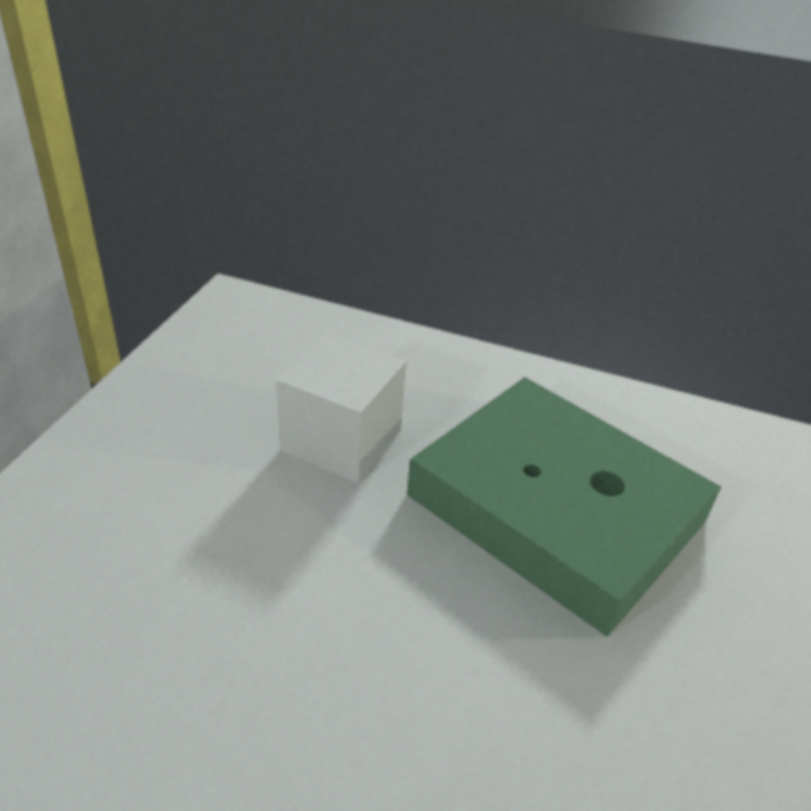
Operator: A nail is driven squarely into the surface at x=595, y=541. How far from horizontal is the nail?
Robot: about 90 degrees
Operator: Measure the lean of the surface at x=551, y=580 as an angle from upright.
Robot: about 0 degrees
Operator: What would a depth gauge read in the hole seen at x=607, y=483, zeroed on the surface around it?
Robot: about 1.0 cm
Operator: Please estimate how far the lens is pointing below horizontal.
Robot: about 40 degrees
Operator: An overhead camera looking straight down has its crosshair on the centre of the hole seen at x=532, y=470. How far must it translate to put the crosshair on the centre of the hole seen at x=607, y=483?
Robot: about 4.5 cm
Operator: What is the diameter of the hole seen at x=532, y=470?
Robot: about 1.1 cm
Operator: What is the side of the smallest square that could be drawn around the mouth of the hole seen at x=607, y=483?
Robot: about 2.1 cm
